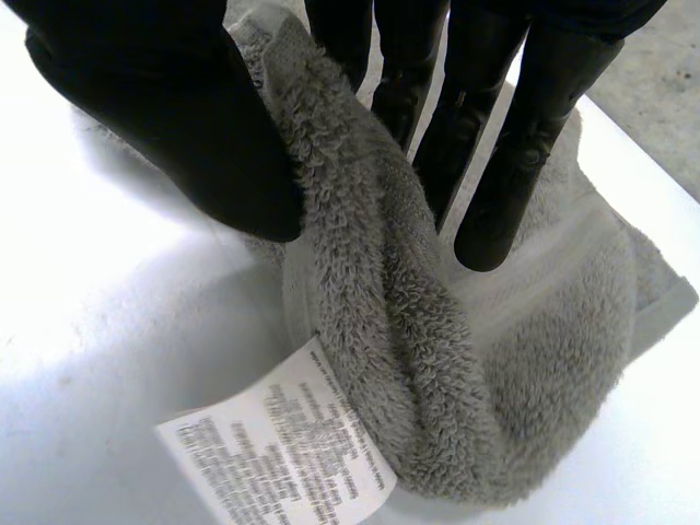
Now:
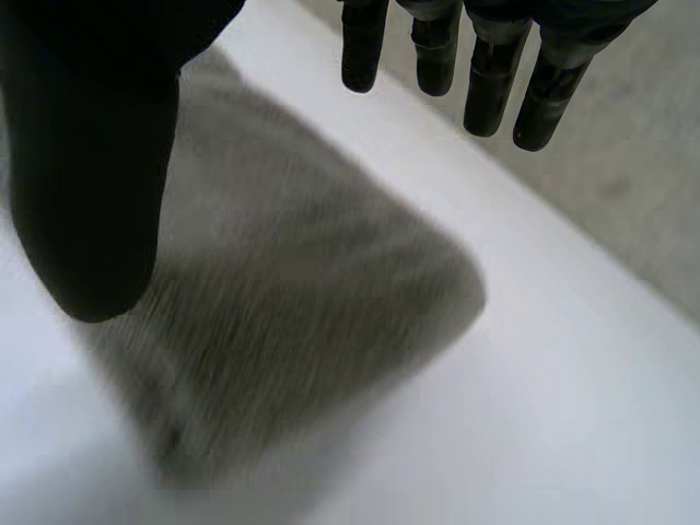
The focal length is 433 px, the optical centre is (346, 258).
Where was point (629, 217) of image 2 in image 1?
[691, 115]
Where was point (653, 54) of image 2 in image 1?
out of view
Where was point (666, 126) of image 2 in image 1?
out of view
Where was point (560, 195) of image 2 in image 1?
[610, 89]
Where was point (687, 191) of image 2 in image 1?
out of view
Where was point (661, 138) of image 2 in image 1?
out of view
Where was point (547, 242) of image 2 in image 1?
[580, 137]
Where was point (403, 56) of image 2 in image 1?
out of view
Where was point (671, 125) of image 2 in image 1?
out of view
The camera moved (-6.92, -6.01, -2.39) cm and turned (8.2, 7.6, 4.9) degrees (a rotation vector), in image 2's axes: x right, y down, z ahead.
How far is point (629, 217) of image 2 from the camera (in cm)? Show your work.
In image 1: (691, 115)
Lens distortion: small
Corrected for the turn = (691, 115) rotated by (-8.2, -7.6, -4.9) degrees = (586, 167)
Disparity in y = 167 - 217 = -50 px
Pixels from centre = 167 - 258 = -91 px
Depth = (focal length * move down - pixels from centre * move ahead) / disparity = (433 * (-6.01) - (-91) * (-2.39)) / (-50) = (-2602.33 - 217.49) / (-50) = -2819.82 / (-50) = 56.4 cm
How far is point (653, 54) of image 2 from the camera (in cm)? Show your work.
In image 1: out of view, so can't triangulate
Estimated depth: about 51.0 cm
